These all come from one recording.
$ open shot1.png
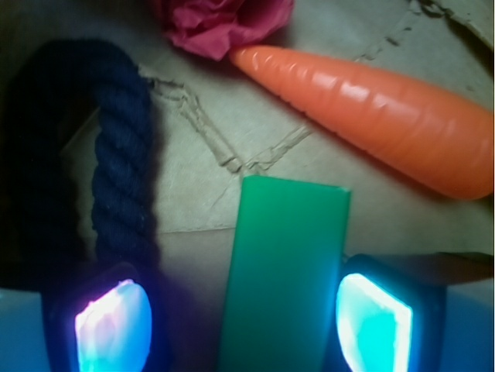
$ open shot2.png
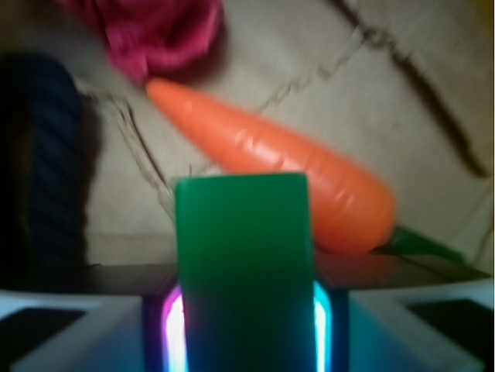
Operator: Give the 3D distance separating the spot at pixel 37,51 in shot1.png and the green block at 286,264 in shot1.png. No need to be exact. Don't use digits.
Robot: One hundred four millimetres.
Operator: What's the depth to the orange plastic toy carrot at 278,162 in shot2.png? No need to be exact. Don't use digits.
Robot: Eighty-four millimetres.
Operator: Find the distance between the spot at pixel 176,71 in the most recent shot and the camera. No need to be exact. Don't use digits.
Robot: One hundred five millimetres.
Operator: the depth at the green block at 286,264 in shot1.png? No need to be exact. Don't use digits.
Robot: Sixty-seven millimetres.
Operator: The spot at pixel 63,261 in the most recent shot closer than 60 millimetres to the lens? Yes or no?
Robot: No.
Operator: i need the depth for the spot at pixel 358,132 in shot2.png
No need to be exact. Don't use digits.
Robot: One hundred three millimetres.
